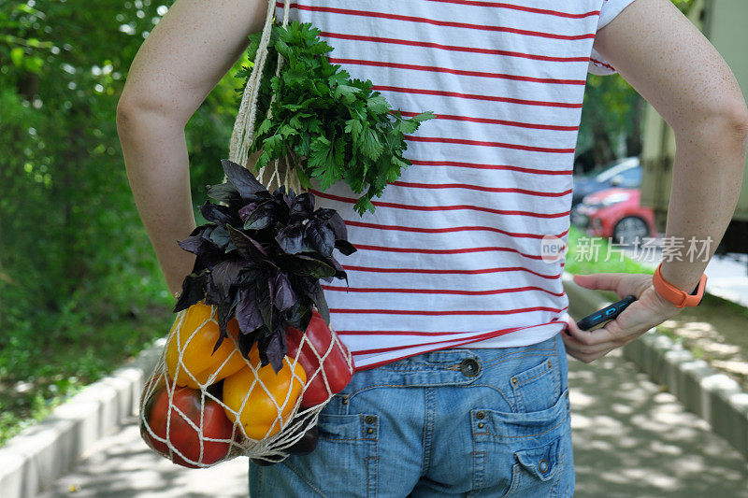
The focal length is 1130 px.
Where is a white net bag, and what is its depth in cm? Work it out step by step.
Location: (238, 393)
Opposite edges: (141, 408), (352, 373)
Apparent size = sqrt((352 - 141)^2 + (408 - 373)^2) = 214 px
True size ≈ 22.4 cm
Distance = focal length * true size / apparent size = 1130 * 22.4 / 214 = 118.3 cm
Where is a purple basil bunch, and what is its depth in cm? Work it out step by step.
Location: (262, 261)
Opposite edges: (247, 169), (277, 371)
Apparent size = sqrt((277 - 247)^2 + (371 - 169)^2) = 204 px
True size ≈ 20.6 cm
Distance = focal length * true size / apparent size = 1130 * 20.6 / 204 = 114.1 cm
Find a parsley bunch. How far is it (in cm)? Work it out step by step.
Location: (325, 118)
Opposite edges: (251, 35), (387, 181)
Apparent size = sqrt((387 - 251)^2 + (181 - 35)^2) = 200 px
True size ≈ 21.6 cm
Distance = focal length * true size / apparent size = 1130 * 21.6 / 200 = 122.0 cm
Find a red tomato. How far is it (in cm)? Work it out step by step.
Location: (184, 428)
Opposite edges: (145, 404), (229, 448)
Apparent size = sqrt((229 - 145)^2 + (448 - 404)^2) = 95 px
True size ≈ 10.0 cm
Distance = focal length * true size / apparent size = 1130 * 10.0 / 95 = 118.9 cm
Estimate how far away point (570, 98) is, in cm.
127.3
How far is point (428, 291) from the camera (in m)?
1.28
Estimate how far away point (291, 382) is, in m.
1.17
